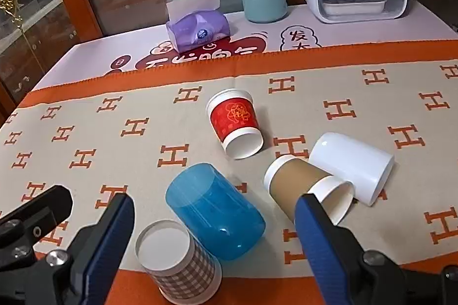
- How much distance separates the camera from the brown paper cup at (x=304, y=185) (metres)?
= 0.284
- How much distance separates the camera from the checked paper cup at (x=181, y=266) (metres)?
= 0.231
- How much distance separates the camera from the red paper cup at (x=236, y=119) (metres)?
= 0.389
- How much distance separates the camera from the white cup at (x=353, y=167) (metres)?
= 0.296
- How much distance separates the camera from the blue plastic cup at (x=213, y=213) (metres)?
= 0.292
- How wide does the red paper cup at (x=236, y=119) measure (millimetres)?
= 58
